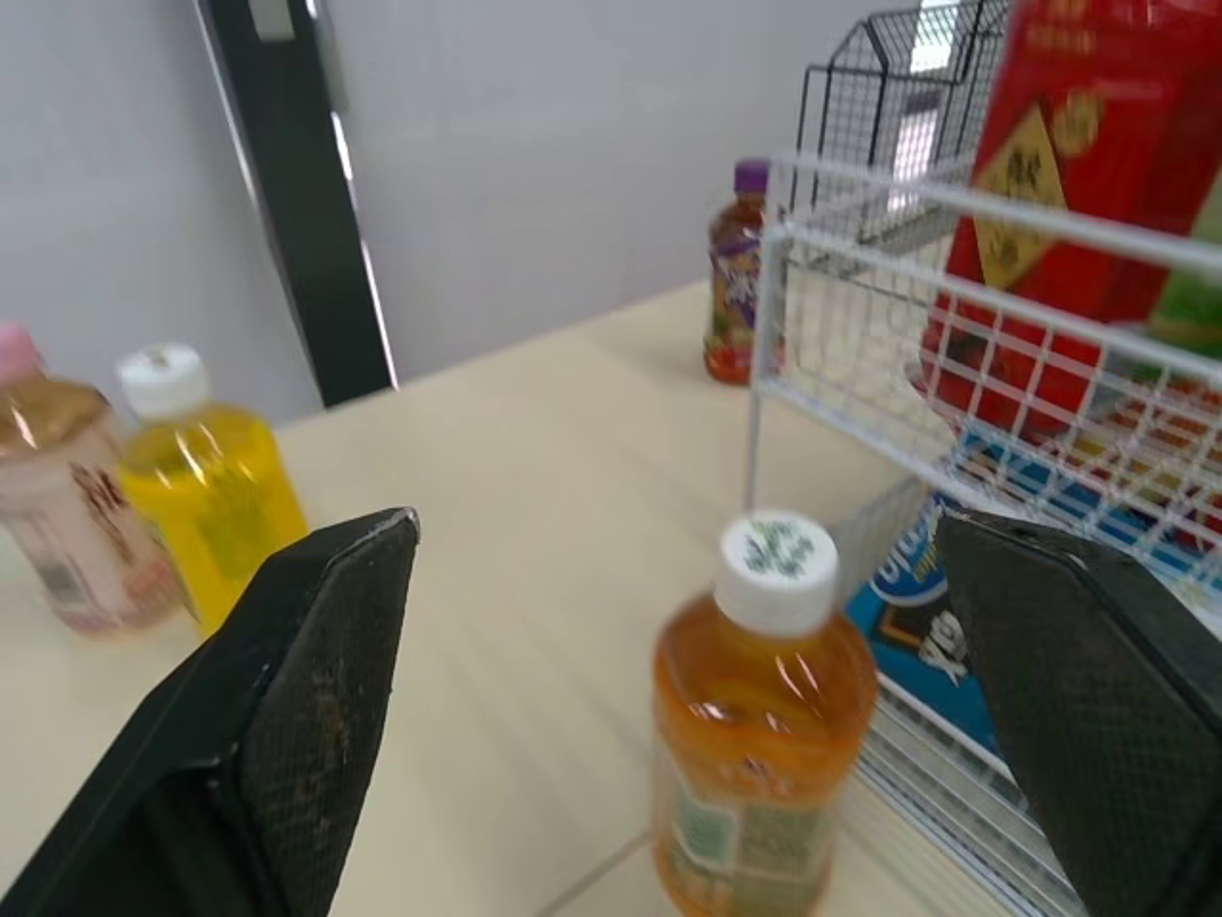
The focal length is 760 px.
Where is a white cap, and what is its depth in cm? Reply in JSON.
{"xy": [774, 587], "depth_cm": 18.4}
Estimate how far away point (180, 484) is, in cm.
29.6
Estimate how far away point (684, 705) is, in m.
0.205
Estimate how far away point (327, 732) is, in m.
0.070
